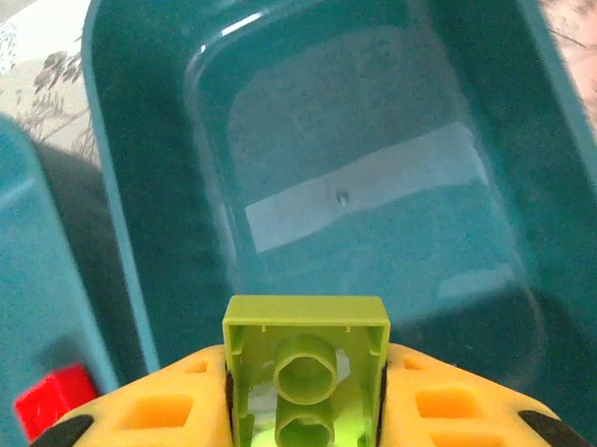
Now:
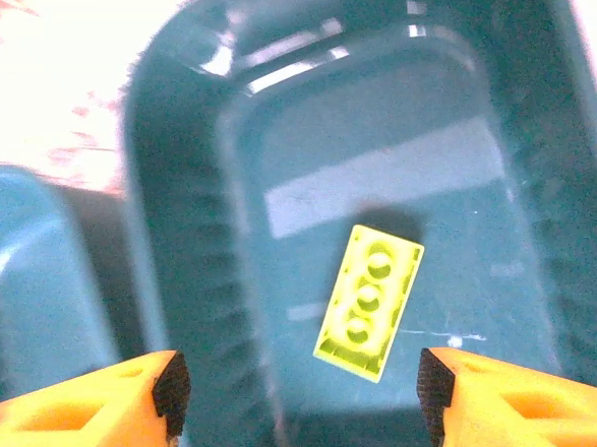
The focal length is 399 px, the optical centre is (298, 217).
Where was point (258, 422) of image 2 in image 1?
hidden
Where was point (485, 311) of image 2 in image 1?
[454, 223]
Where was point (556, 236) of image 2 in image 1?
[510, 128]
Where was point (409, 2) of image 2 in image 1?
out of view
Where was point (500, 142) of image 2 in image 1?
[452, 64]
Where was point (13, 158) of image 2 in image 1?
out of view
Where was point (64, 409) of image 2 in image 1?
on the gripper
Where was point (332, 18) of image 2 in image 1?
out of view
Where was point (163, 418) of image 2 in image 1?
on the gripper
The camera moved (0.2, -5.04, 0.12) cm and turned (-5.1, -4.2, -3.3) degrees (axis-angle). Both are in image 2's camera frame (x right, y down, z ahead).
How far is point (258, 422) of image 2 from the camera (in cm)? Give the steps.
Match in image 1: hidden, so can't triangulate
Depth ≈ 19.9 cm
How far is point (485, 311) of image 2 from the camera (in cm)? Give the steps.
Match in image 1: (454, 223)
Lens distortion: small
With the camera's turn undone = (454, 223) rotated by (5.1, 4.2, 3.3) degrees = (489, 197)
Parallax in y = 197 − 311 = -114 px
Pixels from centre = 197 − 217 = -20 px
Depth = (focal length × move down − pixels from centre × move ahead) ÷ parallax = (399 × (-5.04) − (-20) × 0.12) ÷ (-114) = (-2010.96 − (-2.4)) ÷ (-114) = -2008.56 ÷ (-114) = 17.6 cm
